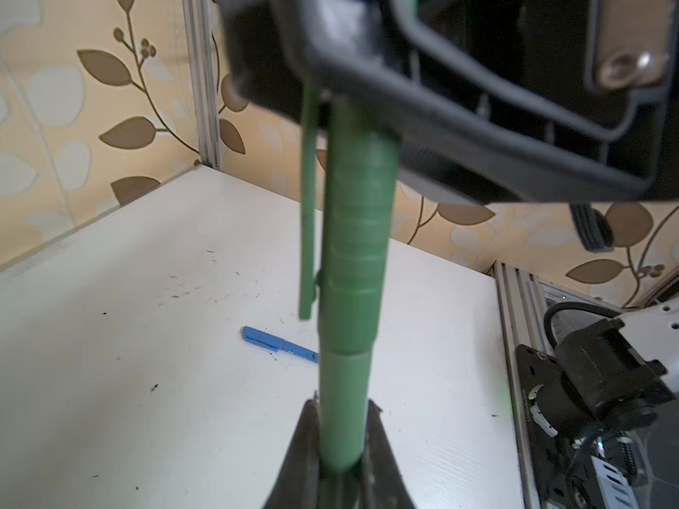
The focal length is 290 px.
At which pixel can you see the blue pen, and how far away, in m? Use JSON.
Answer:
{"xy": [281, 342], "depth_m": 0.376}

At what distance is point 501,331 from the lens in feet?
1.576

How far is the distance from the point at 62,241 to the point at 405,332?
1.787ft

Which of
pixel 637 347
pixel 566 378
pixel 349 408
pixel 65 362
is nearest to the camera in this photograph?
pixel 349 408

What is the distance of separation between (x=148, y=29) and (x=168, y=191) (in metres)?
0.262

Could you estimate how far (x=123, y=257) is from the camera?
0.439m

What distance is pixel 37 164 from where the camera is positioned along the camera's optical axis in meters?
0.410

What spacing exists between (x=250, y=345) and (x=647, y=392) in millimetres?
422

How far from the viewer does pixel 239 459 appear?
11.25 inches

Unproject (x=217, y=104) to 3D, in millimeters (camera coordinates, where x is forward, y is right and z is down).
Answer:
(658, -283, -326)

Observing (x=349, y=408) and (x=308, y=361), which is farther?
(x=308, y=361)

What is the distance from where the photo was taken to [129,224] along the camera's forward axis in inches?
19.45

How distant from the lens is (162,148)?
597mm

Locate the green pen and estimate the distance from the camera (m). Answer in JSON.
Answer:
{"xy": [342, 409], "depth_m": 0.064}

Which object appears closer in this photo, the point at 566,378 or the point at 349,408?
the point at 349,408

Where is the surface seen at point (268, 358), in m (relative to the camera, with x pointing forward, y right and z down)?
(0.367, -0.091, 0.125)

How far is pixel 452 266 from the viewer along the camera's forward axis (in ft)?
1.914

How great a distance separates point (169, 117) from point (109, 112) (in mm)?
124

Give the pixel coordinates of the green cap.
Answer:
[356, 229]

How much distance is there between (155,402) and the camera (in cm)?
30.8
